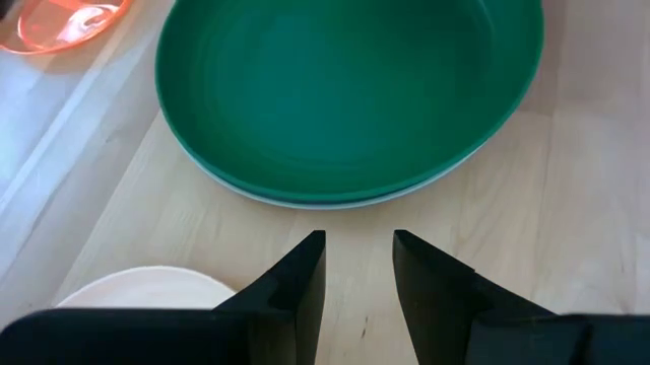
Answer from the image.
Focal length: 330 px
tool tip to the orange plate near <48, 25> (centimetres) = 41.7
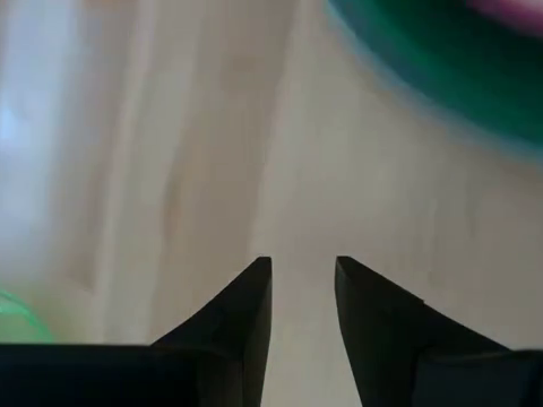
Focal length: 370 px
tool tip to the large dark green plate near <537, 91> (centimetres) = 10.9
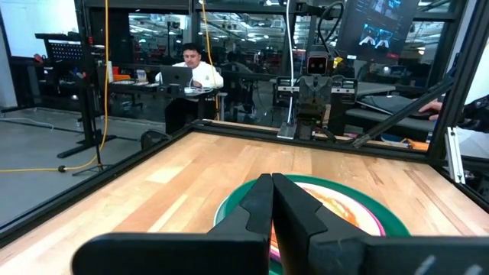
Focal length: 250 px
tool tip to the large dark green plate near <394, 228> (centimetres) = 33.4
